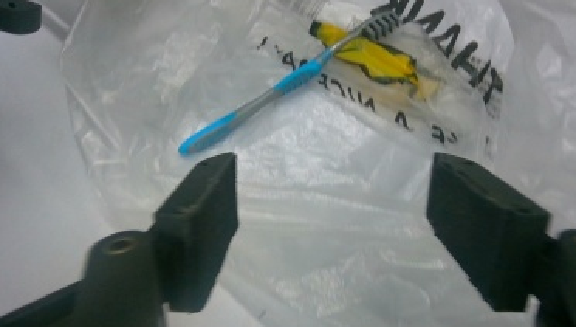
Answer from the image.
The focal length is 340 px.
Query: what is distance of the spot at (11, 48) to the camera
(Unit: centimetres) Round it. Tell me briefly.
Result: Somewhere near 35 cm.
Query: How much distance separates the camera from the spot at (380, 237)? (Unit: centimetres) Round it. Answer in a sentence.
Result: The spot at (380, 237) sits about 19 cm away.
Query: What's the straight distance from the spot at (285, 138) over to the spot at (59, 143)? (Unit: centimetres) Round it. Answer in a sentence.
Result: I'd say 19 cm.
